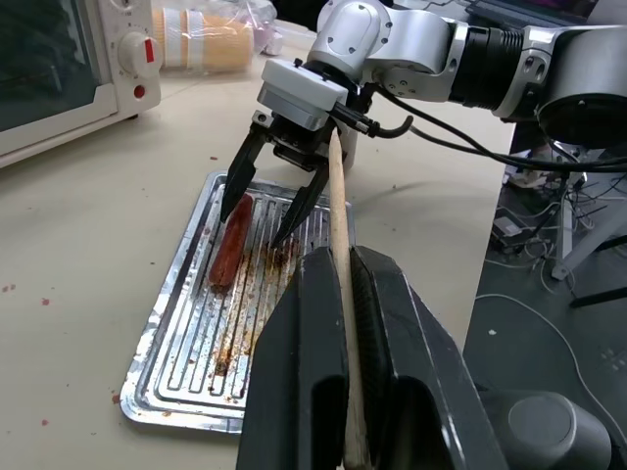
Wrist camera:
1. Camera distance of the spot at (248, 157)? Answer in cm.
29.0 cm.
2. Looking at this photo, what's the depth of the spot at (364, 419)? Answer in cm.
6.7 cm.
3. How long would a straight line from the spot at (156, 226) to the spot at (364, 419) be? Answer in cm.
26.6 cm.
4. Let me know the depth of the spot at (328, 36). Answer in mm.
278 mm.
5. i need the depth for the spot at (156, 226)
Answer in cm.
29.7 cm.
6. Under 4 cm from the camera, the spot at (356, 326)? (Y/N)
N.
